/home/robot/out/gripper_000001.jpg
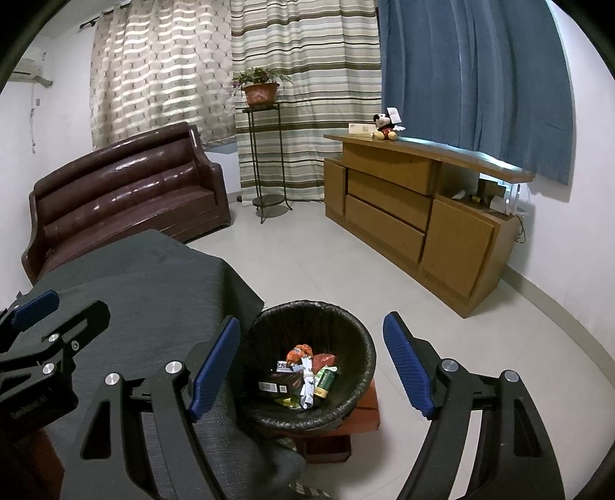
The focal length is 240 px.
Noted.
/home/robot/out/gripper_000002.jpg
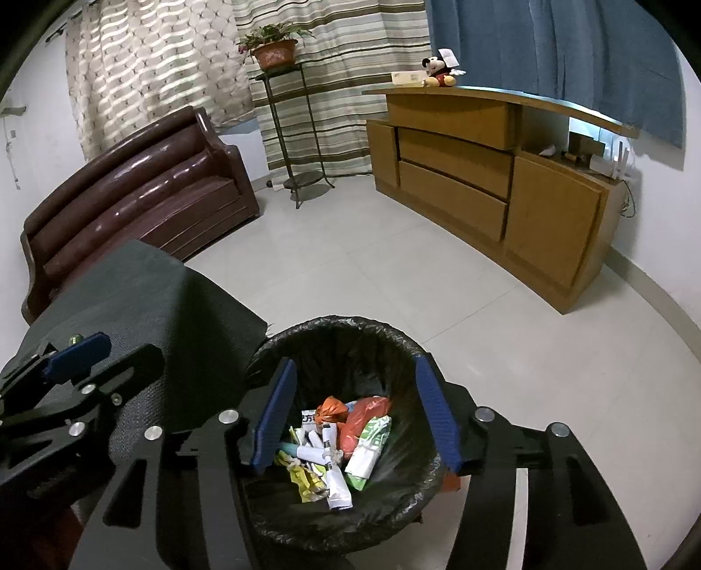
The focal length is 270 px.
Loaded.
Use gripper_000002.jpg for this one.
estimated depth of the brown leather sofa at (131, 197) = 144.1 cm
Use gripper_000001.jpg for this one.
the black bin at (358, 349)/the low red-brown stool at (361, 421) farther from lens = the low red-brown stool
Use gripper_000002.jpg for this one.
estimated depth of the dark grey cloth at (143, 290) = 22.9 cm
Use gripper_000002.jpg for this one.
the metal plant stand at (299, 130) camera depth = 172.2 cm
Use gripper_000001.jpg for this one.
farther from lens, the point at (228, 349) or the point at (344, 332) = the point at (344, 332)
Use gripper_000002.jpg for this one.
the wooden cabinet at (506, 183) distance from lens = 76.2 cm
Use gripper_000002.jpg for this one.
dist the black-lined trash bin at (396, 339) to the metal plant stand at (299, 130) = 192.3 cm
